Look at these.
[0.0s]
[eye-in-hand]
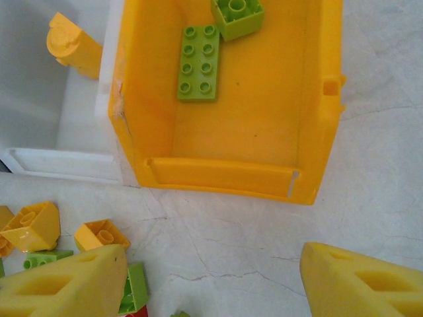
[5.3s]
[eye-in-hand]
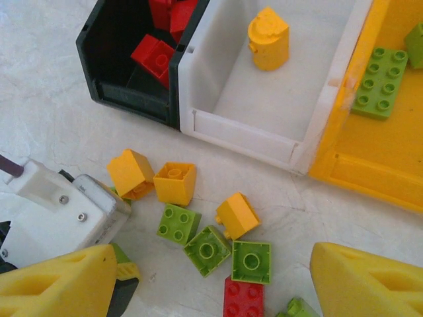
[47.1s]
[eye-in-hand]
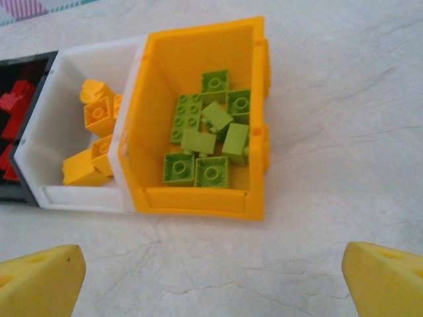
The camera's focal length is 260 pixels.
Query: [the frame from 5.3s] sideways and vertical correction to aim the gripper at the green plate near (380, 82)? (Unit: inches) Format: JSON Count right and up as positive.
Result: {"right_in": 5.8, "up_in": 1.3}
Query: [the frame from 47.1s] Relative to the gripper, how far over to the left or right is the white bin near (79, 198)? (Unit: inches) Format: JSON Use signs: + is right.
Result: {"right_in": -5.2}
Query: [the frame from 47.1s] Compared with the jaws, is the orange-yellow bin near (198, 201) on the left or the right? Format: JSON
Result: {"value": "left"}
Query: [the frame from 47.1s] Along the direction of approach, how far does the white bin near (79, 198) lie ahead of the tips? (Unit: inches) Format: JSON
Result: {"value_in": 5.9}
